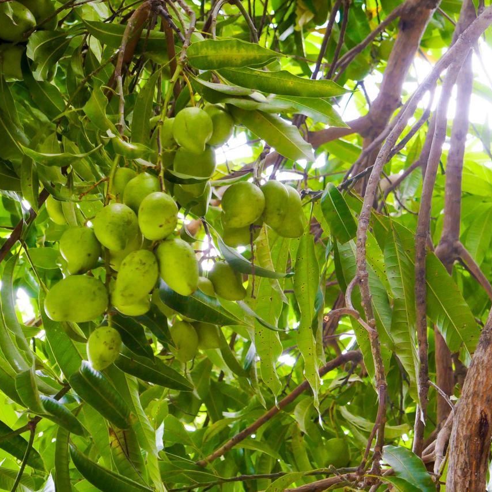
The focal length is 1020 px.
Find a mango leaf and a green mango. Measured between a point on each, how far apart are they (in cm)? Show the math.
Mango leaf: at (307, 307), depth ~ 131.9 cm
Green mango: at (76, 299), depth ~ 107.7 cm
Difference across the image ~ 25.8 cm
Depth difference = 131.9 - 107.7 = 24.2 cm
Total distance = sqrt(difference across the image**2 + depth difference**2) = sqrt(25.8**2 + 24.2**2) = 35.4 cm
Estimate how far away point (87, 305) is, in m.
1.08
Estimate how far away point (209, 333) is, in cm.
123.1
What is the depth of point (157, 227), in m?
1.04
